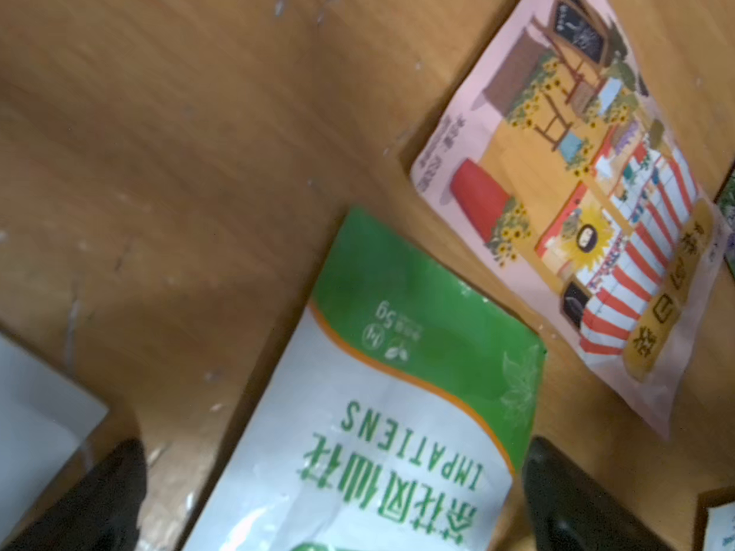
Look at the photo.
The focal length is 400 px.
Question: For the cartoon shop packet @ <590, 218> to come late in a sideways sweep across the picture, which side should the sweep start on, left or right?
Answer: left

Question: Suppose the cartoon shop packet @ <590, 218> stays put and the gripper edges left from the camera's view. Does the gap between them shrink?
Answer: no

